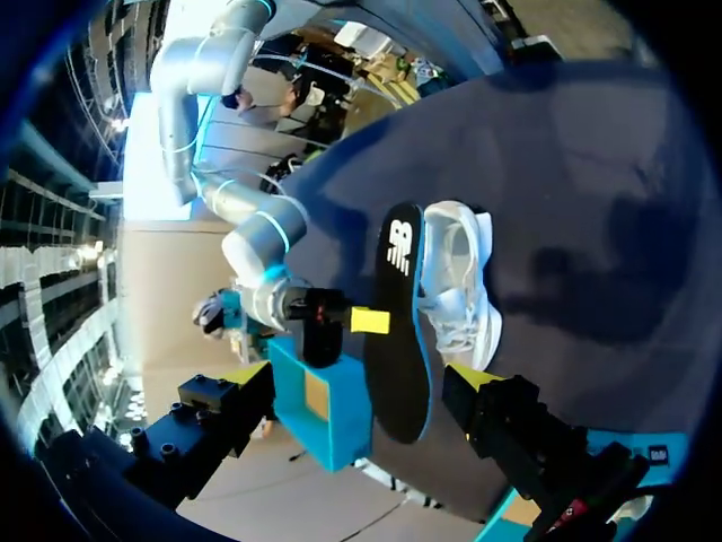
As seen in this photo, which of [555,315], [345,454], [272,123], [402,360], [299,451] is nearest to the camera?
[402,360]

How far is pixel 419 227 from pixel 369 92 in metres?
2.16

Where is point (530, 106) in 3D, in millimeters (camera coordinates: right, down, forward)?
(301, -298, 254)

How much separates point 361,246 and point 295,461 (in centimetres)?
212.3

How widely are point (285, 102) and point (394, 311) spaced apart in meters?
2.17

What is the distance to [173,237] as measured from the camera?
168.5cm

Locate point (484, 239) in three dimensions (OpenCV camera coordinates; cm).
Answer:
(19.8, -5.8, 33.8)

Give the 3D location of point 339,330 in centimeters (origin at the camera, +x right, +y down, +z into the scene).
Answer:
(-2.9, 7.7, 33.8)

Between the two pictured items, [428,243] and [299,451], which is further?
[299,451]

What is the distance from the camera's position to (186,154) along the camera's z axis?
388mm

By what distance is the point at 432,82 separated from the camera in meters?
0.84

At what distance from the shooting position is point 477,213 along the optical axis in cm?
36.8

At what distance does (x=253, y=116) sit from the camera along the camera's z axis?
1487 mm

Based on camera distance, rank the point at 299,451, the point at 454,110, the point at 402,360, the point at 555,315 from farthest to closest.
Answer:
the point at 299,451
the point at 454,110
the point at 555,315
the point at 402,360

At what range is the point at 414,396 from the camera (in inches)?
8.14

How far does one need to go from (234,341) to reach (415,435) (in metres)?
2.32

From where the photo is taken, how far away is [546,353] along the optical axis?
272mm

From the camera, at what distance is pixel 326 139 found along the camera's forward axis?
2086mm

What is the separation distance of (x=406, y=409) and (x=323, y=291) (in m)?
0.18

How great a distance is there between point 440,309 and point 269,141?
234.1 cm

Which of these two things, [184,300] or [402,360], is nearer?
[402,360]

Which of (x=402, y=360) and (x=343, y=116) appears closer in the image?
(x=402, y=360)

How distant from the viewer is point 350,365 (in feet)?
1.88
